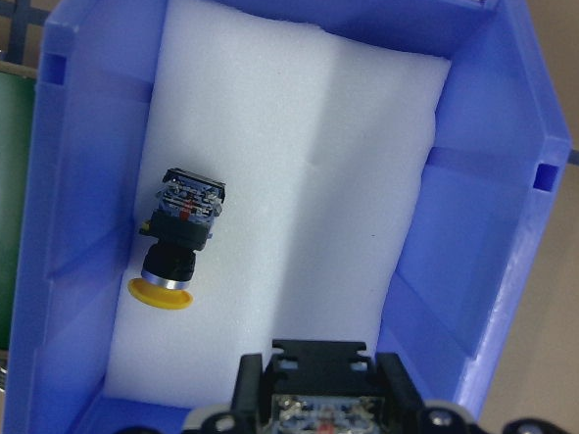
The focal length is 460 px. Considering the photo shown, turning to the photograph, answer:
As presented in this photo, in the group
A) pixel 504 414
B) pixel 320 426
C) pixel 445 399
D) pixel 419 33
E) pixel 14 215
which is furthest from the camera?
pixel 504 414

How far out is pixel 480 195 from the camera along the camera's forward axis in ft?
0.738

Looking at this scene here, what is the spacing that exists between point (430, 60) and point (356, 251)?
12.7 cm

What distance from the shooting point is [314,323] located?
0.308 metres

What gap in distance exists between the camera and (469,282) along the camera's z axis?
0.218 metres

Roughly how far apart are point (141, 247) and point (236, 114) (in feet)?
0.338

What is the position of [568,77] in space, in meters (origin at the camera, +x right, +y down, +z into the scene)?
(0.192, -0.096, 0.314)

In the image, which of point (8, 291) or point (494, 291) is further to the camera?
point (8, 291)

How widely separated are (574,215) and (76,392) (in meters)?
0.350

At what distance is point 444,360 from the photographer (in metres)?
0.227

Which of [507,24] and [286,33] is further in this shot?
[286,33]

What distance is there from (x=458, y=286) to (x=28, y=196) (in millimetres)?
196

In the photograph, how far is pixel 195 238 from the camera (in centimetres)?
25.9

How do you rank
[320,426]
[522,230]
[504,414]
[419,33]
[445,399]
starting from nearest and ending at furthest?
1. [320,426]
2. [522,230]
3. [445,399]
4. [419,33]
5. [504,414]

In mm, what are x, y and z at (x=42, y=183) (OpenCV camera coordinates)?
(-94, -13, 172)

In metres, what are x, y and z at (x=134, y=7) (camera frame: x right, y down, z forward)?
(-0.073, -0.098, 0.212)

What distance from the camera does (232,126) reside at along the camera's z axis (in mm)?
280

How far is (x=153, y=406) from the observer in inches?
12.15

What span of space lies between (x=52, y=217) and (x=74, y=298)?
54 millimetres

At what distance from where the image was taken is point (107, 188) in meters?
0.229

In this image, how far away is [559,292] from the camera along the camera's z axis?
1.132ft

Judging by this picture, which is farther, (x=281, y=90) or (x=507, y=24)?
(x=281, y=90)

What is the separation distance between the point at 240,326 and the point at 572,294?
251 millimetres
